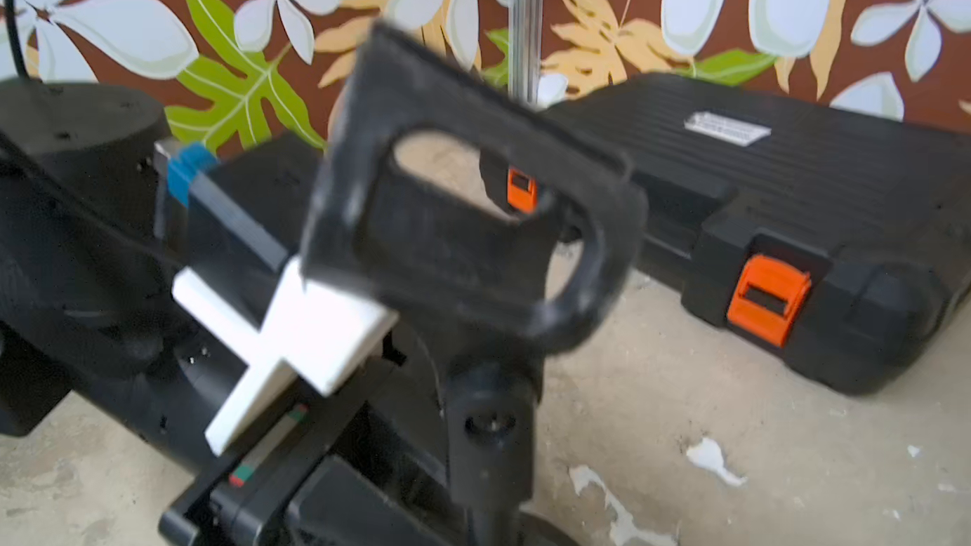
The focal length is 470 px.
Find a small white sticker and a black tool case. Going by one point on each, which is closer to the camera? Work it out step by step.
Small white sticker: pixel (726, 128), depth ≈ 42.0 cm
Black tool case: pixel (833, 225), depth ≈ 29.1 cm
Depths: 29.1 < 42.0
Answer: black tool case
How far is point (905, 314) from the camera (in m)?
0.247
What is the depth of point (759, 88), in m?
0.515
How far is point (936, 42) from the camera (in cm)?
39.0
